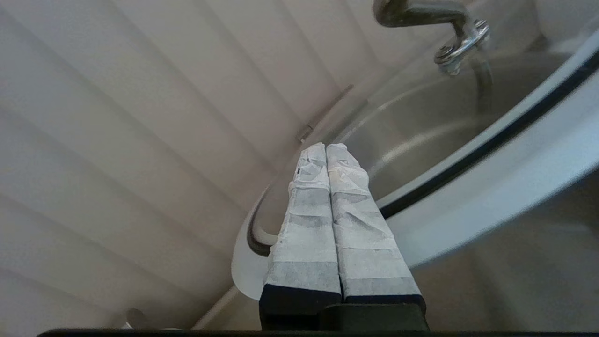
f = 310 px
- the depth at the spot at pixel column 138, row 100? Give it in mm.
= 343
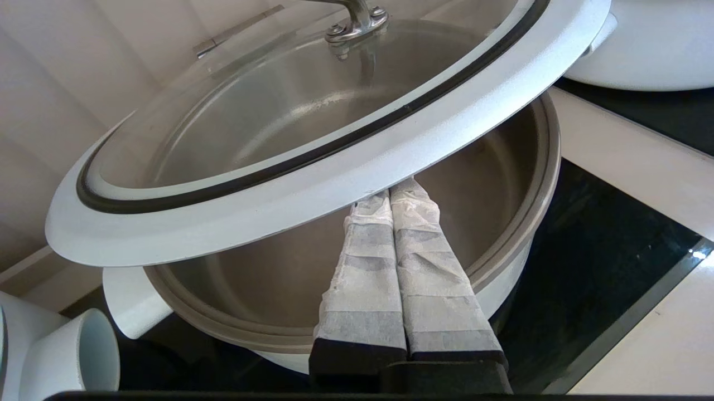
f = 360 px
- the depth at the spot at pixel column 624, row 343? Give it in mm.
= 263
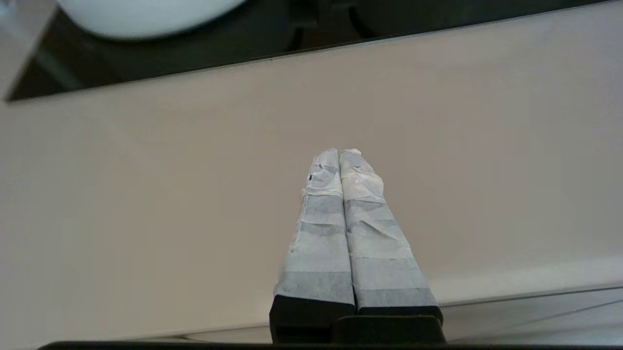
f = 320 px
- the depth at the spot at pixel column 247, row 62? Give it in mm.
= 352
